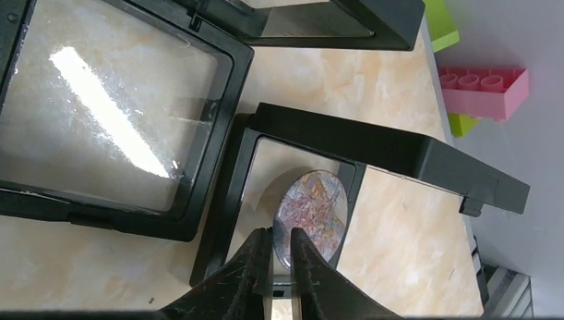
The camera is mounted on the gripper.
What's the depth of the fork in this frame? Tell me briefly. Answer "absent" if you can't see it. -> absent
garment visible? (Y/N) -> N
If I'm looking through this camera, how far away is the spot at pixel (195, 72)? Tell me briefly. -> Somewhere near 13.6 centimeters.
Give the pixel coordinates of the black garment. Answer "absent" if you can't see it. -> absent
